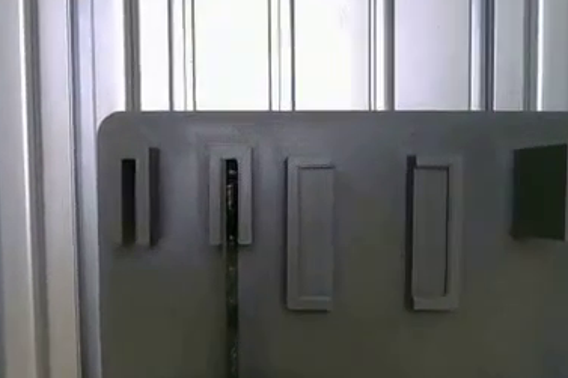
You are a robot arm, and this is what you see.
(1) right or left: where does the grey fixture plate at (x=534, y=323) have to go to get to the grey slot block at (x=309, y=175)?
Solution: Left
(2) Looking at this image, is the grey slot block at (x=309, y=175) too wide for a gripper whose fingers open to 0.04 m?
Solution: Nope
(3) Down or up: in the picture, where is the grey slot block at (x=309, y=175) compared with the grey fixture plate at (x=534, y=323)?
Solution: Up
